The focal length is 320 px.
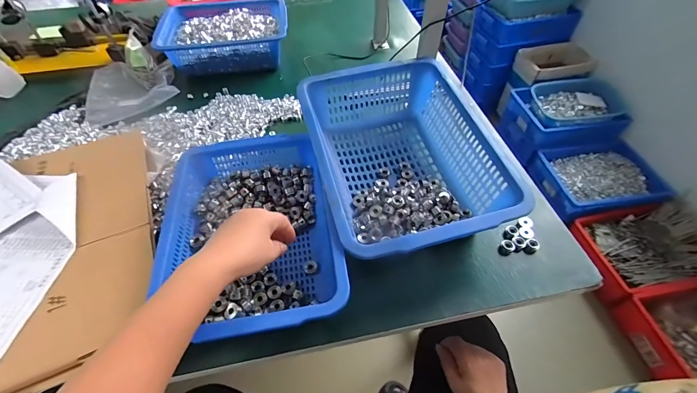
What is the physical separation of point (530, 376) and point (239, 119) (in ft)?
4.795

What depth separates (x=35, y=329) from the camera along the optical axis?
38.1cm

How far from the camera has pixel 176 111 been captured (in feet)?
2.365

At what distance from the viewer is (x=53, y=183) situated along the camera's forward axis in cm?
51.6

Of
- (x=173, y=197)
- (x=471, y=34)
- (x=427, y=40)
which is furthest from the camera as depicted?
(x=471, y=34)

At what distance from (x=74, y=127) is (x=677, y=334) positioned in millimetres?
1763

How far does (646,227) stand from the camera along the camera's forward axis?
1144 mm

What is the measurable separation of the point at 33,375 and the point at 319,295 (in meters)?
0.330

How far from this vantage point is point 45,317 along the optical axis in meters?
0.389

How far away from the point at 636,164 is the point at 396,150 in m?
1.262

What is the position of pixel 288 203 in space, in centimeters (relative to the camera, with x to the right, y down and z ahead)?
(-9.8, 1.2, 53.2)

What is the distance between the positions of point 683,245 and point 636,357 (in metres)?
0.416

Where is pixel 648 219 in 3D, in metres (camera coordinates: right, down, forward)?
(1.125, 0.087, 1.212)

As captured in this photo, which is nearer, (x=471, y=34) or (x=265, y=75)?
(x=265, y=75)

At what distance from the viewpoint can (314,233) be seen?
52.1 centimetres

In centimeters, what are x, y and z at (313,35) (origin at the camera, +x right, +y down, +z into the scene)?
(-10.4, -47.7, 96.0)

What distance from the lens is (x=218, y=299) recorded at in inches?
16.31

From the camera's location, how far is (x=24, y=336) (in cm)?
37.4

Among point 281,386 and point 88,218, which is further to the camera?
point 281,386

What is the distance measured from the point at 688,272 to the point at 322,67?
1.342 metres

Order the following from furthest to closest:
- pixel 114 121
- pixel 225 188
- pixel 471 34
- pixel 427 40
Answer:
pixel 471 34 → pixel 114 121 → pixel 427 40 → pixel 225 188

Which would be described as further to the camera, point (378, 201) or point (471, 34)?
point (471, 34)

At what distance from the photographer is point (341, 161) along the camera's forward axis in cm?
60.6
